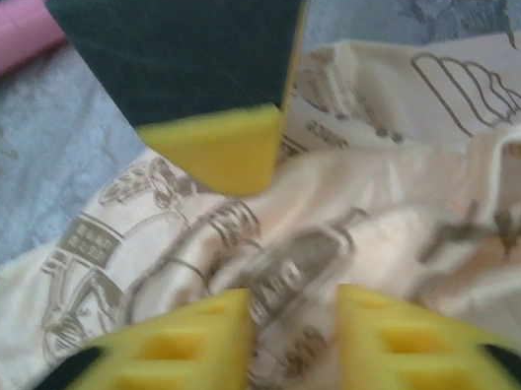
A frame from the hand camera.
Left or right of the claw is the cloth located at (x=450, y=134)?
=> Right
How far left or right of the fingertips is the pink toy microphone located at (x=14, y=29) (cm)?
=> Left 15.1 cm
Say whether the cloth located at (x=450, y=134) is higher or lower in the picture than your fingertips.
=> Higher
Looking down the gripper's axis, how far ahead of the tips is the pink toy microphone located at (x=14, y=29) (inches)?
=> 6.0 in
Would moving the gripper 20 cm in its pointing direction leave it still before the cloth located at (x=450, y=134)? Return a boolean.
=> False
